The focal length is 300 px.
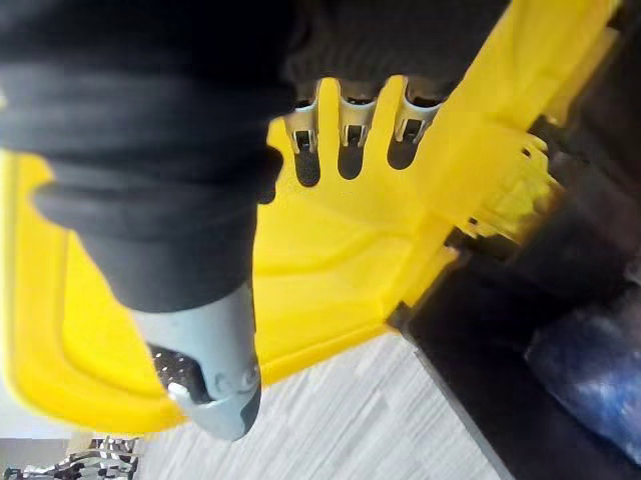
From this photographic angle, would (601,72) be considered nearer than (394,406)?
Yes

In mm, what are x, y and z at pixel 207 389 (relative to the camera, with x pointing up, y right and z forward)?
(-31, -23, 68)

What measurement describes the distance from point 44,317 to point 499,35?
257mm

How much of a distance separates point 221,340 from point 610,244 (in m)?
0.251

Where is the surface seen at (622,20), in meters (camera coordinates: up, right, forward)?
(0.136, 0.183, 0.171)

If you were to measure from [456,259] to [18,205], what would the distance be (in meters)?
0.241

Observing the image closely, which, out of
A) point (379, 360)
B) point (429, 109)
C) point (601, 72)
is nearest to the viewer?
point (429, 109)

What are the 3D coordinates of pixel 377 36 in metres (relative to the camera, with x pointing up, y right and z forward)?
(0.036, 0.011, 0.051)

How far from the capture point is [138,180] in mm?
46

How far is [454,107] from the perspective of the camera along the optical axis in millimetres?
196

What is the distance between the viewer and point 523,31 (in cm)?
17.5

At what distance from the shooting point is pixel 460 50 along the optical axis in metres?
0.062

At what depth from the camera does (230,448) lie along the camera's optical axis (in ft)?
4.645

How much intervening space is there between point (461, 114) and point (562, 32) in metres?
0.069

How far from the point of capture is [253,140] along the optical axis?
0.162 ft

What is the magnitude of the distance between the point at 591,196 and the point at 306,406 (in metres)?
1.049

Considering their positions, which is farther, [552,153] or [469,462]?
[469,462]

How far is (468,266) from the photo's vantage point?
23.1 cm

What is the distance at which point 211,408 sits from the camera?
7.2 centimetres

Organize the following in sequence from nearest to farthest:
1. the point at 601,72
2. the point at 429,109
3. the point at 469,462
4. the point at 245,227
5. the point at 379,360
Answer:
the point at 245,227
the point at 429,109
the point at 601,72
the point at 469,462
the point at 379,360

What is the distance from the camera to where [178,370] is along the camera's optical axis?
0.064 metres
